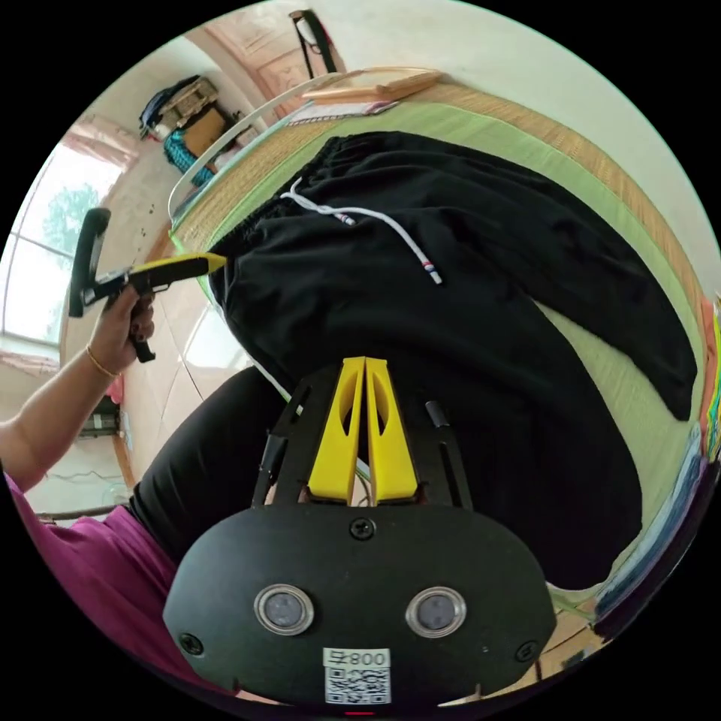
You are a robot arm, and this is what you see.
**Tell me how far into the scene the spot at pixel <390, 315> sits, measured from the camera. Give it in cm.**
22.6 centimetres

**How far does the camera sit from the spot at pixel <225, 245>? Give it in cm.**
28.0 centimetres

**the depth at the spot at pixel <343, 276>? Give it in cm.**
24.5 centimetres

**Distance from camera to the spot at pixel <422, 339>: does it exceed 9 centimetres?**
Yep

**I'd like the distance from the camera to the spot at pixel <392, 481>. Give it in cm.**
6.2 centimetres

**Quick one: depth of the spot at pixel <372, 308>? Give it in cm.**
23.4 centimetres

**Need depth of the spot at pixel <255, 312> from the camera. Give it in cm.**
26.9 centimetres

